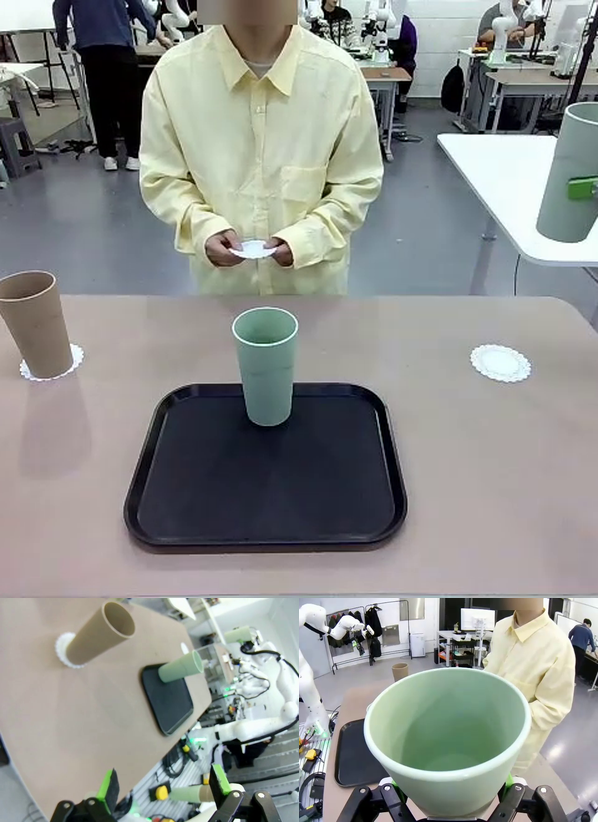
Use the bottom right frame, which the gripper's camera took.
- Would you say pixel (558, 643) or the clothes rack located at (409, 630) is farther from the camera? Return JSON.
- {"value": "clothes rack located at (409, 630)"}
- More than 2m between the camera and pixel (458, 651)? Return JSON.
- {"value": true}
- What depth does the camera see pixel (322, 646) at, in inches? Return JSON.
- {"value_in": 117.1}
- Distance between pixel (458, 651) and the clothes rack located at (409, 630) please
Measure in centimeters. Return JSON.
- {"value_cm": 162.6}
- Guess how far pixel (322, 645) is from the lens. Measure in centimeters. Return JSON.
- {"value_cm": 296.4}
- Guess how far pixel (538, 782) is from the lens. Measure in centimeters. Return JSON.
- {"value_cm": 142.2}
